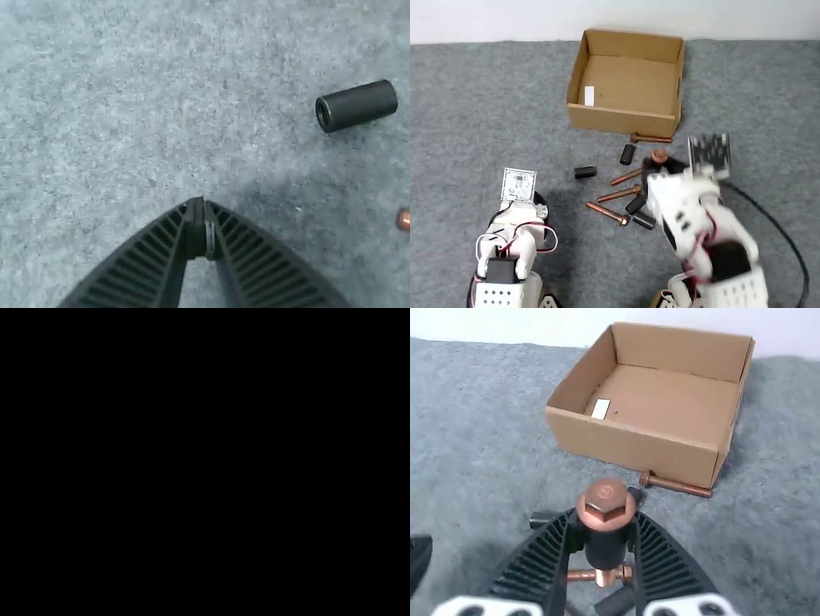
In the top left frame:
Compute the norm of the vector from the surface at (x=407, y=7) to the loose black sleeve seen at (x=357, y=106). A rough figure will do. about 9 cm
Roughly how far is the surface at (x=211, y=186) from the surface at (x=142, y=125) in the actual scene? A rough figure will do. about 5 cm
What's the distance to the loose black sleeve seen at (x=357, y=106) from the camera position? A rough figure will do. about 17 cm
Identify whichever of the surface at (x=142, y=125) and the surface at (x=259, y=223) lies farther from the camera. the surface at (x=142, y=125)
